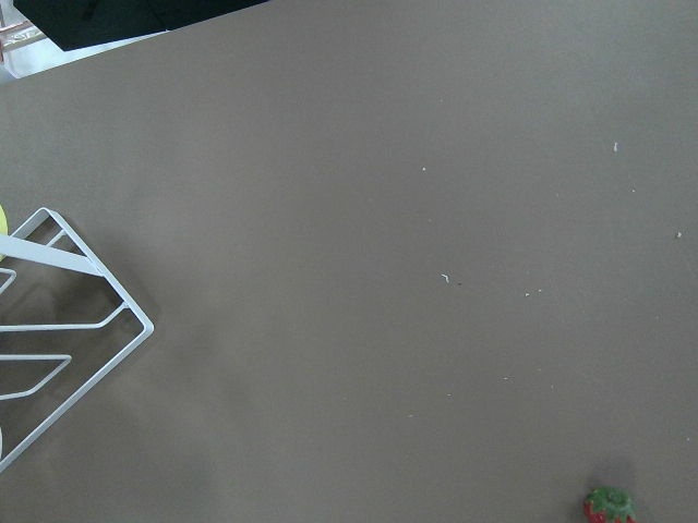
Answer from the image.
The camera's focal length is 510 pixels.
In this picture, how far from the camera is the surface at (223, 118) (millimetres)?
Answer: 412 mm
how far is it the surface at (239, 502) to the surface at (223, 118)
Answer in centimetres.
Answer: 29.6 cm
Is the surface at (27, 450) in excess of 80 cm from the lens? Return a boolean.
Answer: False
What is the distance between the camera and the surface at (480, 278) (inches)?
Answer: 15.0 in
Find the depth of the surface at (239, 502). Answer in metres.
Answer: 0.367 m
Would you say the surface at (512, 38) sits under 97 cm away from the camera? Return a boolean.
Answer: True
